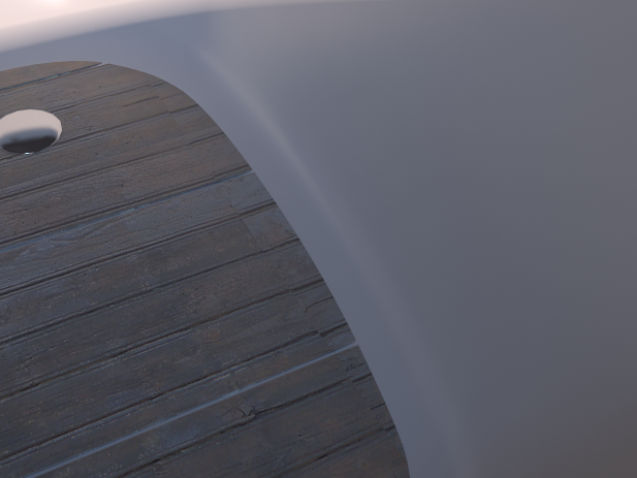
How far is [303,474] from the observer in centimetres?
119

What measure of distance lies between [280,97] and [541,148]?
1.97 feet

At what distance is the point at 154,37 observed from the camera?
5.75 ft

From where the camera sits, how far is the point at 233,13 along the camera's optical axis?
5.45 ft

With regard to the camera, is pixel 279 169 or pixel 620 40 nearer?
pixel 620 40

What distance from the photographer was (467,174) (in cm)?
123

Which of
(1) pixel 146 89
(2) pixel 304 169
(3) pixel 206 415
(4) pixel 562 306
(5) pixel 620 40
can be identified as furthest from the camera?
(1) pixel 146 89

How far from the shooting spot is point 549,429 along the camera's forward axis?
42.6 inches

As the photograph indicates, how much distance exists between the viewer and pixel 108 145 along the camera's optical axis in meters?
1.59

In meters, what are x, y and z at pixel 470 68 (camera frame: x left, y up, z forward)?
(-0.20, 0.22, 1.21)

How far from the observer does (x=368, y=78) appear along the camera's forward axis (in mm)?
1401

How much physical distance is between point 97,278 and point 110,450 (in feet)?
0.98

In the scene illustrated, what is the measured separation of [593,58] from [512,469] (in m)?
0.49

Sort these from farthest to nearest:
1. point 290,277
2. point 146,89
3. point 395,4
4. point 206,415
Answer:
point 146,89, point 290,277, point 395,4, point 206,415

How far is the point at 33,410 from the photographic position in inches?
48.0

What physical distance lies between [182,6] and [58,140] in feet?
1.19

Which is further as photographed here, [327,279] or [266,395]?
[327,279]

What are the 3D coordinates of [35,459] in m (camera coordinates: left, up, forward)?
(0.37, -0.29, 1.17)

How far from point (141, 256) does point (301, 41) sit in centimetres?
45

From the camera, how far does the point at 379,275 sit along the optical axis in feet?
4.53

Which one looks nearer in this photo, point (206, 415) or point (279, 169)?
point (206, 415)

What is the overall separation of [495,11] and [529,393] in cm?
47

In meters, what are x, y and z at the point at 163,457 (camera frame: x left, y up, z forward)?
(0.20, -0.29, 1.19)
